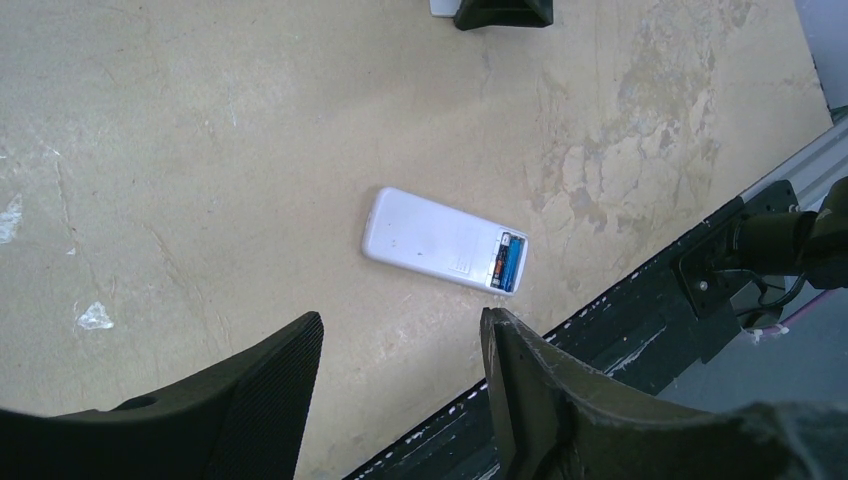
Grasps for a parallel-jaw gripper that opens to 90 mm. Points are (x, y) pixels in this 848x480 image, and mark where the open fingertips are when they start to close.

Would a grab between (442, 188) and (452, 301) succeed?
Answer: Yes

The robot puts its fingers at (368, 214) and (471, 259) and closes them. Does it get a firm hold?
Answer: No

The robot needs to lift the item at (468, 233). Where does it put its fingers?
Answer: [[433, 292], [458, 199]]

